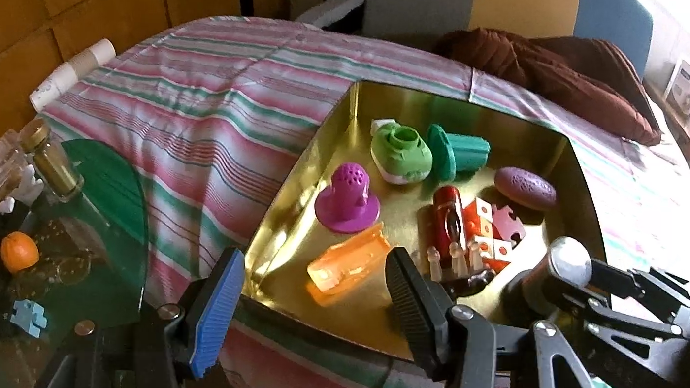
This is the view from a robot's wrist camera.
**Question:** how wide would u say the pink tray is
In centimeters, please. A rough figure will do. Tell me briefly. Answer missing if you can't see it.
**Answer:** missing

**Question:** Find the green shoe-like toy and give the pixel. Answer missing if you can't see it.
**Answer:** [400, 150]

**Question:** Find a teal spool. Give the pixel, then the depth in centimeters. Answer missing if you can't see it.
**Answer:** [459, 150], 27 cm

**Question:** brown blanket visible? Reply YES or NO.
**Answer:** YES

